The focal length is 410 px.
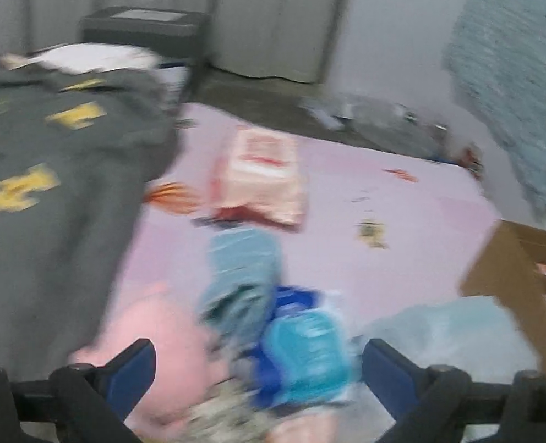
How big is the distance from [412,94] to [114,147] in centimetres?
206.7

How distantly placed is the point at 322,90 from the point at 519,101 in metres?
1.250

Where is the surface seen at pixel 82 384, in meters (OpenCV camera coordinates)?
(-0.044, 0.038, 0.083)

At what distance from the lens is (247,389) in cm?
31.3

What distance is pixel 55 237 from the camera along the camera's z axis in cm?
34.7

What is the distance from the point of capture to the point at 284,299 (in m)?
0.375

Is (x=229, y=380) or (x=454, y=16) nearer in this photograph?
(x=229, y=380)

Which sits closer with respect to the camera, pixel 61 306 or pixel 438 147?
pixel 61 306

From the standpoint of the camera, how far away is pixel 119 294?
1.236 feet

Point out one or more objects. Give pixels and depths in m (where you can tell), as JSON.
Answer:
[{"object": "teal knit cloth", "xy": [237, 276], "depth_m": 0.352}, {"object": "pale blue bag", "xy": [446, 332], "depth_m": 0.312}, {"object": "pink plush", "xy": [160, 344]}]

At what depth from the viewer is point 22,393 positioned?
77mm

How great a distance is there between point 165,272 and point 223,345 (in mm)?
123

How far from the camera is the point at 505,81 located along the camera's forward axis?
4.932 ft

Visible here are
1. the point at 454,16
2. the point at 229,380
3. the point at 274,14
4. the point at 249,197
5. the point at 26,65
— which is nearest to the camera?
the point at 229,380

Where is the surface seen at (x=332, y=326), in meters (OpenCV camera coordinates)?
(0.054, 0.094, 0.358)

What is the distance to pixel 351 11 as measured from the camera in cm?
198.1

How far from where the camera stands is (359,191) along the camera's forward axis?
0.639 metres

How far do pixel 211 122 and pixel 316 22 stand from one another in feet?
6.093
